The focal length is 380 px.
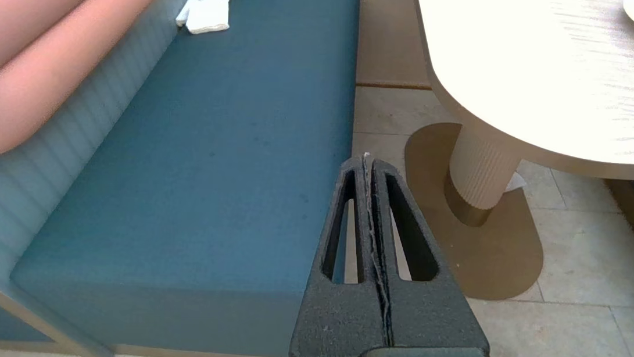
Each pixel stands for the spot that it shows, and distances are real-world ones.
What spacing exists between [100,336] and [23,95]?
0.49 m

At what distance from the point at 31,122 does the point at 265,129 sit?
37.8cm

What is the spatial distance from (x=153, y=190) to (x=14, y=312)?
0.944 feet

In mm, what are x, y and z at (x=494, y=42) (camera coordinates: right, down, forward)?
(219, -167, 459)

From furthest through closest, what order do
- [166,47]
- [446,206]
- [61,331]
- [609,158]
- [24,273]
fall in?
[446,206] > [166,47] > [61,331] > [24,273] > [609,158]

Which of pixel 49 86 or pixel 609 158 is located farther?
pixel 49 86

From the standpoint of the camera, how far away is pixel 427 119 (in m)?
1.58

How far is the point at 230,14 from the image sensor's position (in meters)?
1.15

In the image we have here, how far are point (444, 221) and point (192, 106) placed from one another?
0.83m

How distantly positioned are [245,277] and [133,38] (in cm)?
65.0

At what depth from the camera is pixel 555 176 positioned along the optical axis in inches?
53.71

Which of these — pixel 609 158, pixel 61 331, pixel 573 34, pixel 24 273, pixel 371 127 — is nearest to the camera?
pixel 609 158

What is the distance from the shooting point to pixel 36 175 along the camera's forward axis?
61.4cm

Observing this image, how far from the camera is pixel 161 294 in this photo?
568 mm

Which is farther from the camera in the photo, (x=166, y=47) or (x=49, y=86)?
(x=166, y=47)

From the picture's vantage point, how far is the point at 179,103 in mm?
849

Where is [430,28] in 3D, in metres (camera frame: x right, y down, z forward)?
(0.145, -0.190, 0.477)

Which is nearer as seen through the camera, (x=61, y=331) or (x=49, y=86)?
(x=49, y=86)

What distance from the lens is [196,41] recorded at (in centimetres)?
103.8

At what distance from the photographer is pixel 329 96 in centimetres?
85.3

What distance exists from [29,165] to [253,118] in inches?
15.22

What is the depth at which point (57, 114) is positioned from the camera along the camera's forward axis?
659mm

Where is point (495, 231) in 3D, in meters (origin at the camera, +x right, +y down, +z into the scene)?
(0.568, 0.168, 1.174)
